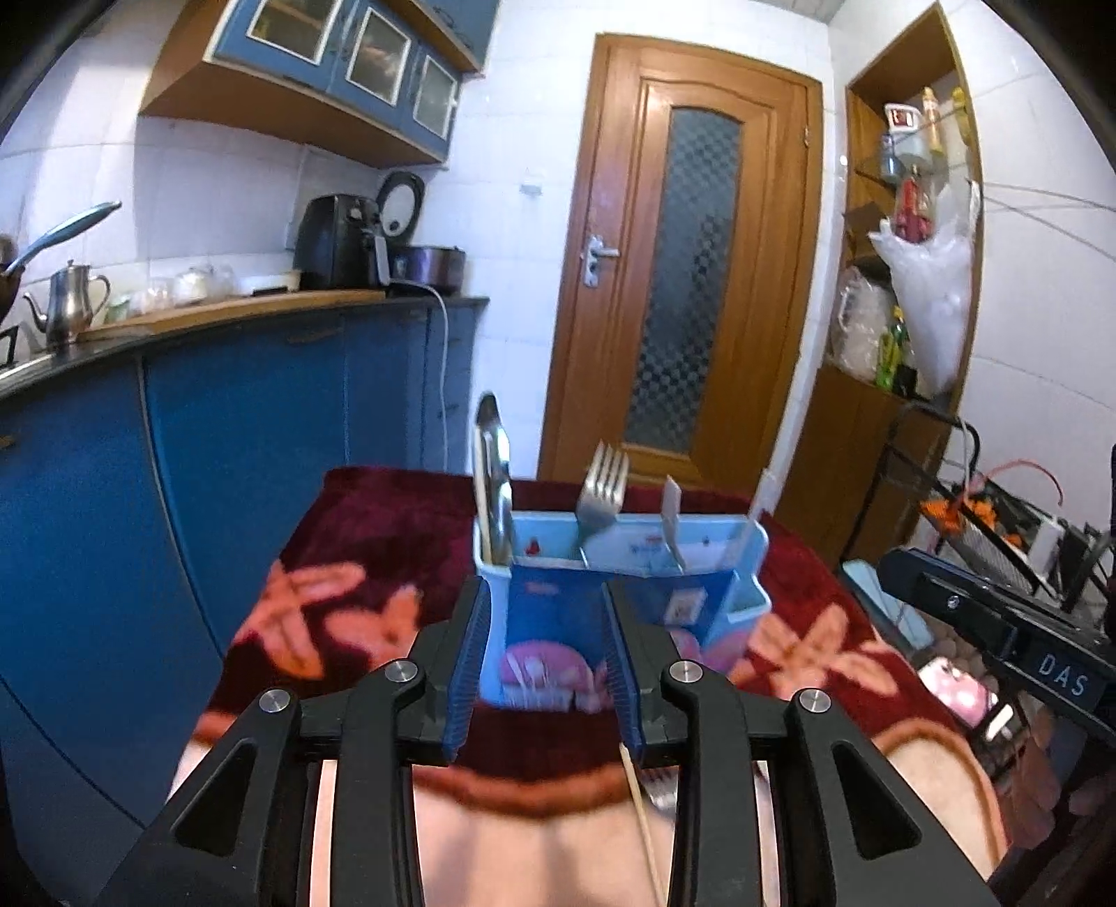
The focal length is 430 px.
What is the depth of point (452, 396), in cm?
142.5
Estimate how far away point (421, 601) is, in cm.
32.2
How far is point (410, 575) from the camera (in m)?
0.348
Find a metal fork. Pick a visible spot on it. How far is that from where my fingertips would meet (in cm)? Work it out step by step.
Where the fingertips would meet: at (547, 589), depth ≈ 13.1 cm
Metal fork: at (606, 480), depth ≈ 27.7 cm
Forward = object depth - fingertip depth = 27.7 - 13.1 = 14.6 cm
Right of the fingertips ≈ 3.8 cm
Down from the fingertips ≈ -3.3 cm
Distance = √(forward² + right² + down²) = √(14.6² + 3.8² + (-3.3)²) = 15.4 cm
